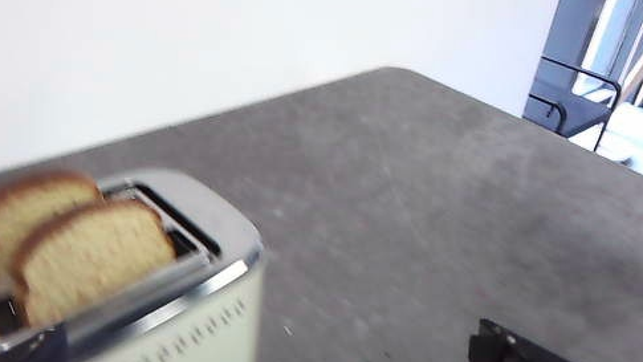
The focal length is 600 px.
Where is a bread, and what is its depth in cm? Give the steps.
Pixel: (98, 247)
Opposite edges: (14, 291), (159, 219)
Apparent size = sqrt((159 - 14)^2 + (291 - 219)^2) = 162 px
Physical size ≈ 9.8 cm
Depth = focal length * physical size / apparent size = 600 * 9.8 / 162 = 36.3 cm
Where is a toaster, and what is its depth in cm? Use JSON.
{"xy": [163, 353], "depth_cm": 39.1}
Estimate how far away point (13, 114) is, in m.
0.80
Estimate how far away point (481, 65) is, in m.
1.52
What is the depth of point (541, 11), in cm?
157.2
